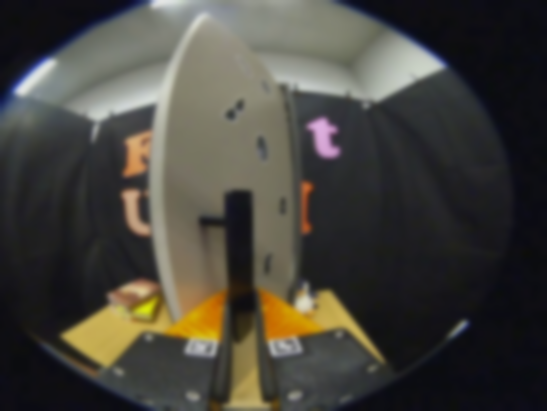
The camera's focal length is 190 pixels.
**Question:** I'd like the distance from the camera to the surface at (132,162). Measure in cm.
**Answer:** 66.1 cm

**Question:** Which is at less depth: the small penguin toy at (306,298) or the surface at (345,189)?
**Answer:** the small penguin toy at (306,298)

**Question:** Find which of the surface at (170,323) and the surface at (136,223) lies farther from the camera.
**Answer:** the surface at (136,223)

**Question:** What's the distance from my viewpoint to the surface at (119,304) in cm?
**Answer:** 39.1 cm

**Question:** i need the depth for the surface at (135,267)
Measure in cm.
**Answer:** 69.3 cm

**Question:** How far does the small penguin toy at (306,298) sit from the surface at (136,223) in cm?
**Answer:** 79.5 cm

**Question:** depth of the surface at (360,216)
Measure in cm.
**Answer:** 77.7 cm

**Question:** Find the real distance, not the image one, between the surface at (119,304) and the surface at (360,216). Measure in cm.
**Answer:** 104.9 cm

